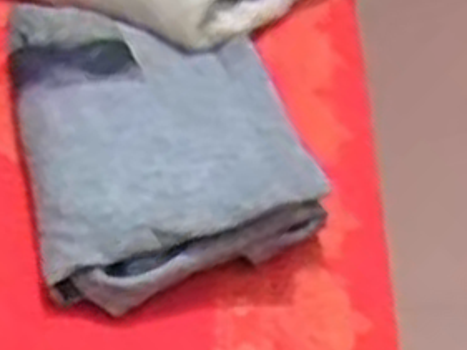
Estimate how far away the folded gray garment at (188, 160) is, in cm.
70.6
